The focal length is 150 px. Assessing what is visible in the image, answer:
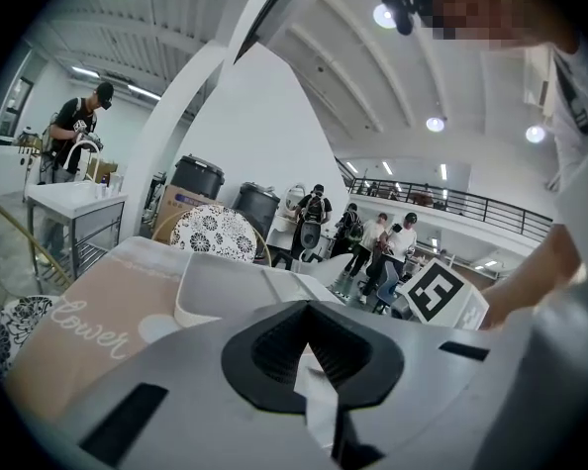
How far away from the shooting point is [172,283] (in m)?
0.236

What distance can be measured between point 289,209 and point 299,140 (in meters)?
1.381

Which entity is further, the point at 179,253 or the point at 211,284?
the point at 179,253

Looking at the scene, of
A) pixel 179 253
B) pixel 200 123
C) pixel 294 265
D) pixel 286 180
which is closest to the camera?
pixel 179 253

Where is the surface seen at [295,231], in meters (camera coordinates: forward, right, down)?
(2.820, 0.027, -0.074)

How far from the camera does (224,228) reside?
70.8cm

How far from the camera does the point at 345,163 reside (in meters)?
6.271

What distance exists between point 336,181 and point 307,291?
357.2 cm

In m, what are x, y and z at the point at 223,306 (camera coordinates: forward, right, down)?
(0.252, -0.132, 0.132)

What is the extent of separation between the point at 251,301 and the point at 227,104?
8.946 feet

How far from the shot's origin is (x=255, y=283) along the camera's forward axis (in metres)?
0.367

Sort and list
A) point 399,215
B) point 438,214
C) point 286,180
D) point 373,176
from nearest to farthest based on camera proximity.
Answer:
point 286,180, point 438,214, point 399,215, point 373,176

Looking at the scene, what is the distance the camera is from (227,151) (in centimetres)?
199.9

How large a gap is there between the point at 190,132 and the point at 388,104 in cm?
603.9

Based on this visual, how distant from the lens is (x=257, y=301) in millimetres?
310

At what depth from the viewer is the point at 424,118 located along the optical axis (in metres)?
3.252

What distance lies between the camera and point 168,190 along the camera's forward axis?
1.166m

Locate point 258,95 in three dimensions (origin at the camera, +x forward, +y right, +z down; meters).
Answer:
(1.900, -0.619, -2.301)

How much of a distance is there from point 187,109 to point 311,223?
423.8cm

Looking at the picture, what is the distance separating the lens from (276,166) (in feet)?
8.237

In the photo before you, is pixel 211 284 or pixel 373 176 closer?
pixel 211 284

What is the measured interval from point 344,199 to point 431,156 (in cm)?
372.4

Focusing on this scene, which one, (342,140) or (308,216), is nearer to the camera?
(308,216)
